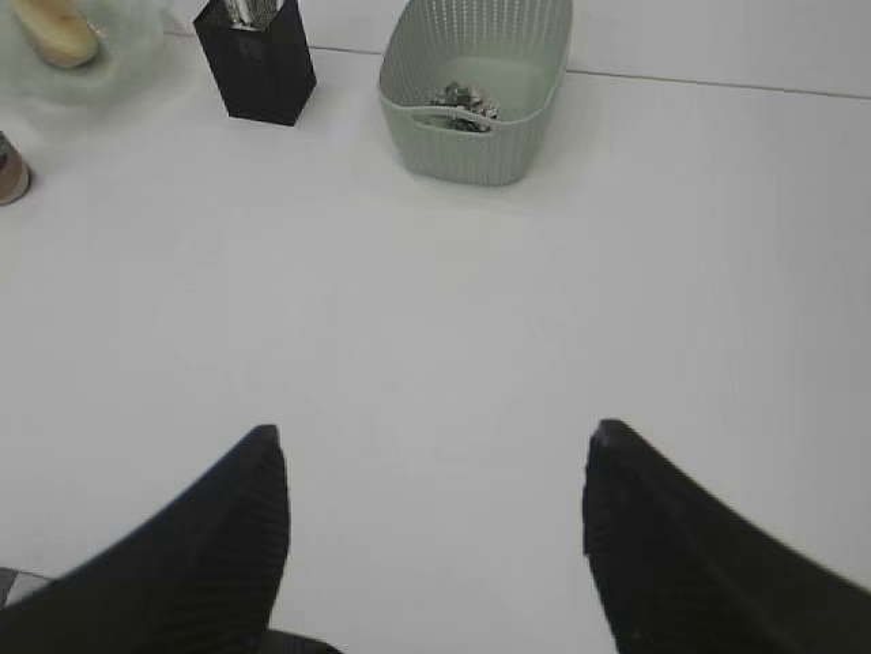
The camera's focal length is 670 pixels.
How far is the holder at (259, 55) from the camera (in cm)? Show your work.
Actual size ≈ 9.4 cm
Opposite edges: (213, 72), (308, 48)
Size in pixels = √((308 - 213)² + (72 - 48)²) = 98 px
Distance from the camera = focal length · actual size / size in pixels = 670 · 9.4 / 98 = 64.3 cm
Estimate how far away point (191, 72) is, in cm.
72.9
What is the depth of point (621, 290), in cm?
55.5
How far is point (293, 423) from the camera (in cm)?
50.6
